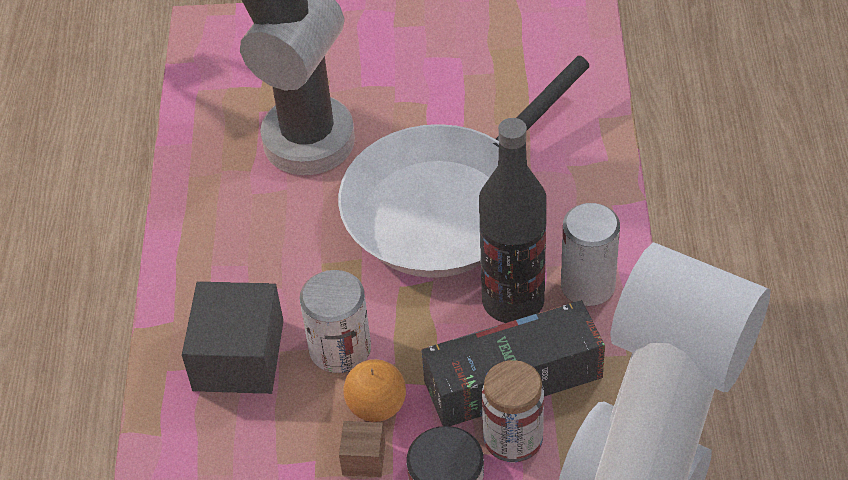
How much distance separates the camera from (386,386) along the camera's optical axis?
1721 mm

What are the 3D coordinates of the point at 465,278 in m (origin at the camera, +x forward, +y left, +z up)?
(1.888, -0.051, -0.047)

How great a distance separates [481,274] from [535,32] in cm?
48.2

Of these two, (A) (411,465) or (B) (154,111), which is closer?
(A) (411,465)

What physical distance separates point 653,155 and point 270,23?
1287mm

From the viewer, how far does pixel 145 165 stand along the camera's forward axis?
3.007 metres

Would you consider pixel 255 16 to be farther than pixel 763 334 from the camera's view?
No

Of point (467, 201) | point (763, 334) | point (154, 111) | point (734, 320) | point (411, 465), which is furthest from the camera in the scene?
point (154, 111)

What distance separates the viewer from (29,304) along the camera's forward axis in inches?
110.40

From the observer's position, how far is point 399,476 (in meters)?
1.717

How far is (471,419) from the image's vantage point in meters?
1.758

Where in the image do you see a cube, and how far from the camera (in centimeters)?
[362, 449], 168.9 centimeters

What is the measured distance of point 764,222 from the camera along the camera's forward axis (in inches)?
111.93

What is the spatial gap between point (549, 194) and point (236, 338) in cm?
46.3

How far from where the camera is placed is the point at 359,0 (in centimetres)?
221.6

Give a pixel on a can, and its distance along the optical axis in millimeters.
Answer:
[335, 320], 1724 millimeters

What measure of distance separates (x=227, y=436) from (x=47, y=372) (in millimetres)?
1042

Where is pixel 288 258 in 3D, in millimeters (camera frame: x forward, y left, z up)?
(1921, 169, -23)

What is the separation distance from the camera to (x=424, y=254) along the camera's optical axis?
6.265 feet
